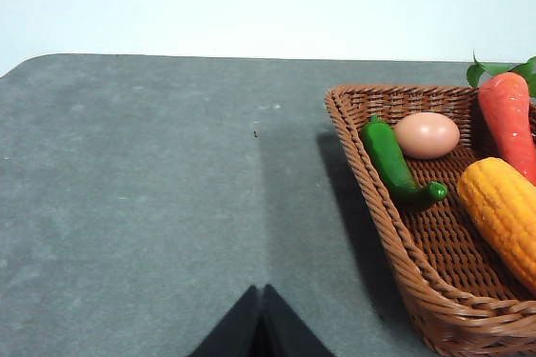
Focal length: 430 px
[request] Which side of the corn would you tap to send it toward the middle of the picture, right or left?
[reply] right
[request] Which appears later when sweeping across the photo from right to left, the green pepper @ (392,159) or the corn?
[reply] the green pepper
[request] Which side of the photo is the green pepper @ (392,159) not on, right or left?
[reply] left
